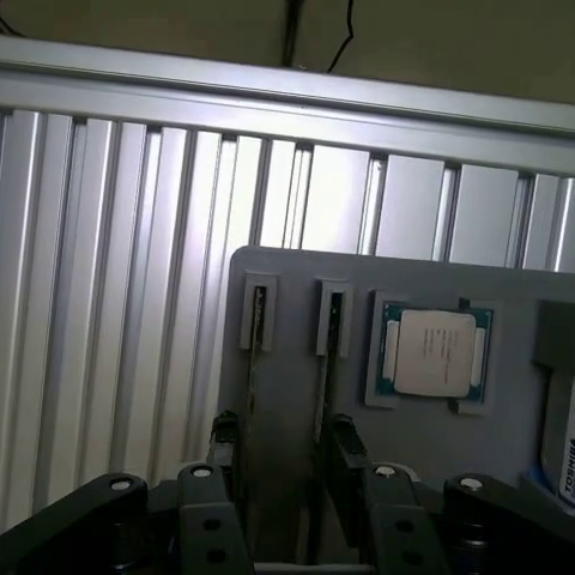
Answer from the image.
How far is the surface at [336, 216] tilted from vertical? 90°
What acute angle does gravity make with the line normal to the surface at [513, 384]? 1°
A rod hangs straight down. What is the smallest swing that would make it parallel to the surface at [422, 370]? 87°
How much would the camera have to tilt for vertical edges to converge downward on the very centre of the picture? 5°
